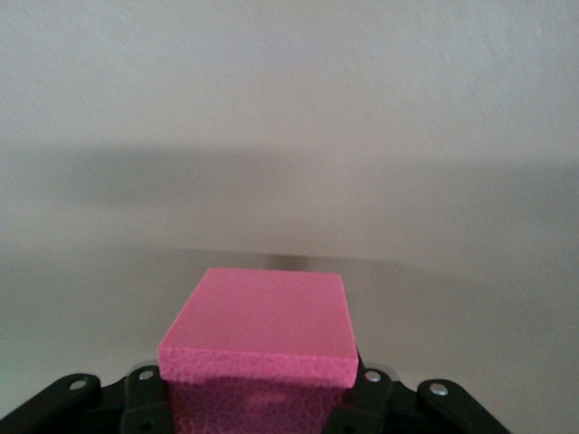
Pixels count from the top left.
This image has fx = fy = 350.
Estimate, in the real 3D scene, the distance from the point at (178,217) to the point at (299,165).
74mm

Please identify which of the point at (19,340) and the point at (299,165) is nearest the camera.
The point at (299,165)

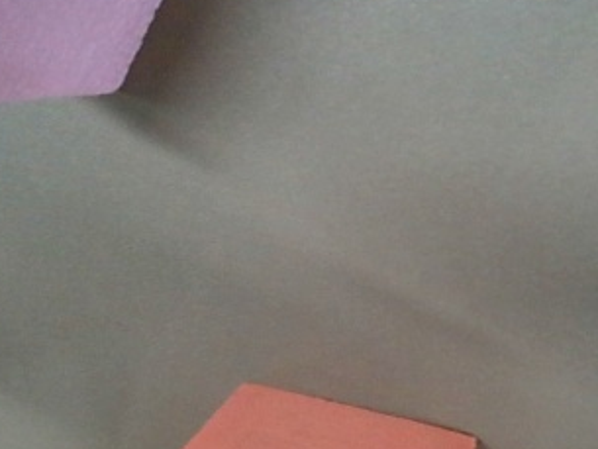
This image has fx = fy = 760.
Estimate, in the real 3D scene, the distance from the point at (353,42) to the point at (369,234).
43mm

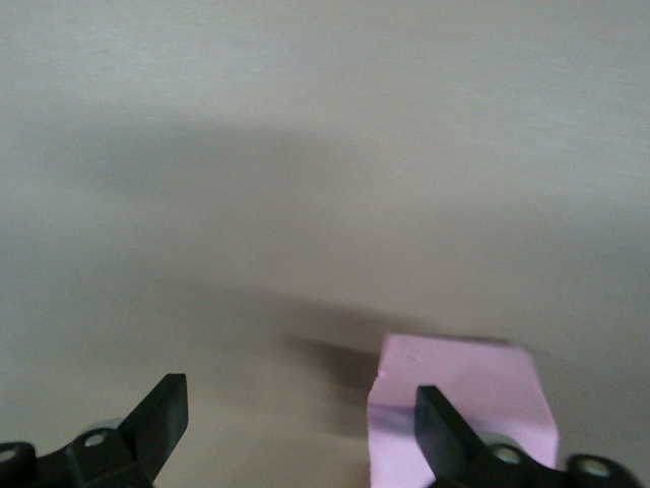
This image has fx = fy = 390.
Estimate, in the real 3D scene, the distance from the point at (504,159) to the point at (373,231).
64mm

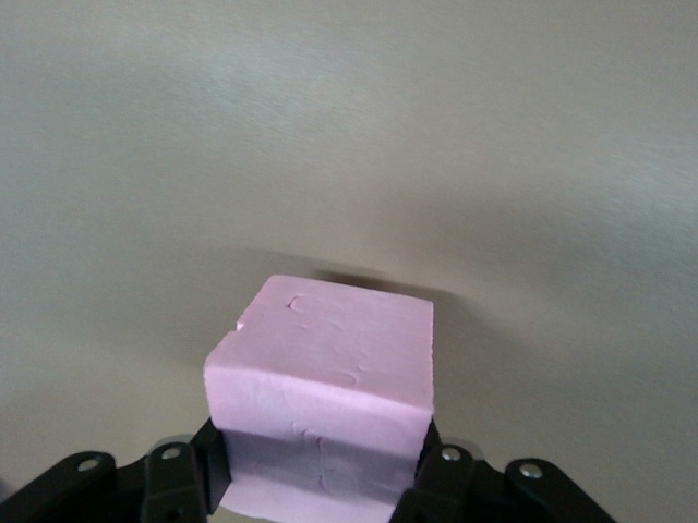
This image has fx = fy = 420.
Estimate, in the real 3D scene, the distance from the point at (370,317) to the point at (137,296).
139mm

